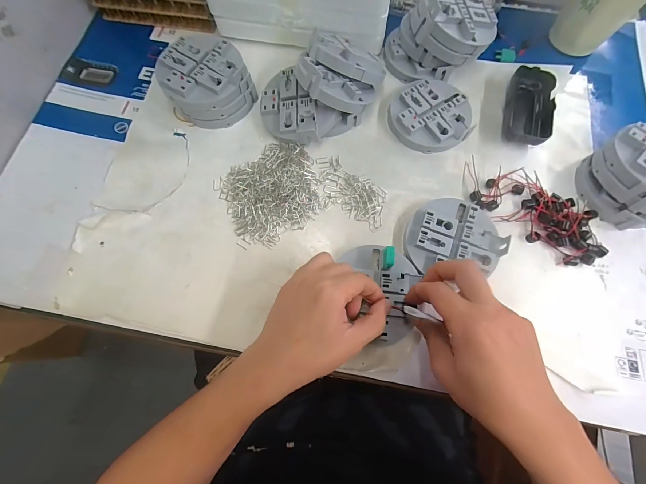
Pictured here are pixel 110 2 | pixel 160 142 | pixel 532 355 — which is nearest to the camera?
pixel 532 355

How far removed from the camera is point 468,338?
21.4cm

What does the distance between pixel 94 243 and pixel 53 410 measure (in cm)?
112.9

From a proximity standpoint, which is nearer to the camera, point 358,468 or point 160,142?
point 358,468

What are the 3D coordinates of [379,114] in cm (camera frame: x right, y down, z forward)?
(7.7, -17.3, 39.5)

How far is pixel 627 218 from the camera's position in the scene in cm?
32.4

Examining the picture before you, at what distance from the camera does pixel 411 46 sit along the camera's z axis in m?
0.39

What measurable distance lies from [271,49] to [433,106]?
25.0 cm

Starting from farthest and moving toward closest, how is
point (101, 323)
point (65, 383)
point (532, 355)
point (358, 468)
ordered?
point (65, 383)
point (358, 468)
point (101, 323)
point (532, 355)

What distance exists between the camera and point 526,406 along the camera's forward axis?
20.4 centimetres

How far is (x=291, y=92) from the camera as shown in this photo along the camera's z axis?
37.2cm

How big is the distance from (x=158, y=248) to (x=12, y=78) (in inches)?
11.47

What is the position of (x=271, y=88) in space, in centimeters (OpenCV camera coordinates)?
(-6.6, -19.6, 37.2)

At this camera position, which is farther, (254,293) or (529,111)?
(529,111)

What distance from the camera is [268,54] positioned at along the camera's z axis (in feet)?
1.40

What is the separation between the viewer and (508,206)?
35.2cm

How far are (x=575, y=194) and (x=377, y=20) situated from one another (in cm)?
32.8

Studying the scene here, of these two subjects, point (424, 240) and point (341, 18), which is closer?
point (424, 240)

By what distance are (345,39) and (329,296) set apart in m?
0.35

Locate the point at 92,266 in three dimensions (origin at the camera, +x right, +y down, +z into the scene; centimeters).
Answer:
(-26.2, 2.8, 33.1)

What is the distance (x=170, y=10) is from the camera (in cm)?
42.8

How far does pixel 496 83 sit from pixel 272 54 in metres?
0.32

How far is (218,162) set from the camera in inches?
14.69
